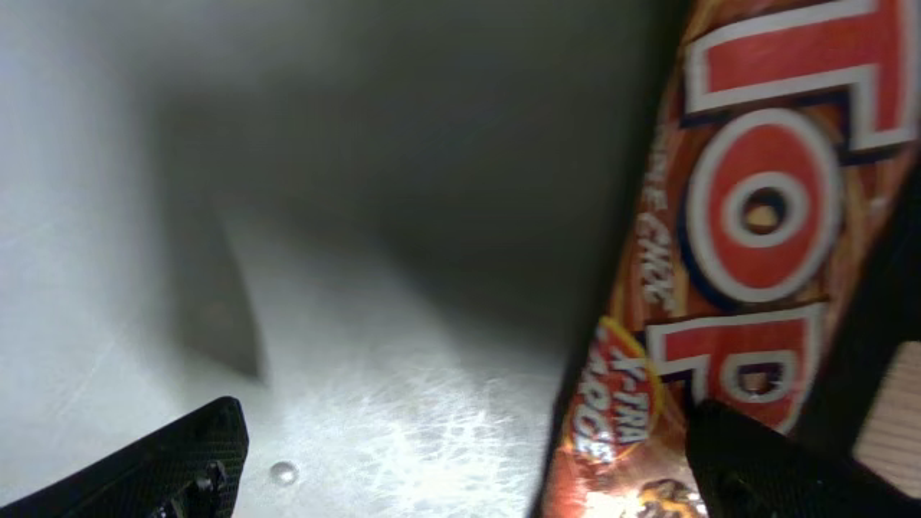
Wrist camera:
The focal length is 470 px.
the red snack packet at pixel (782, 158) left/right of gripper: Right.
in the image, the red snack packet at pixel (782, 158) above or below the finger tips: Above.
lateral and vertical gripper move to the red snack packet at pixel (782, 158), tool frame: Right: 0.054 m; up: 0.053 m.
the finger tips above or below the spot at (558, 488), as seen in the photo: Above.
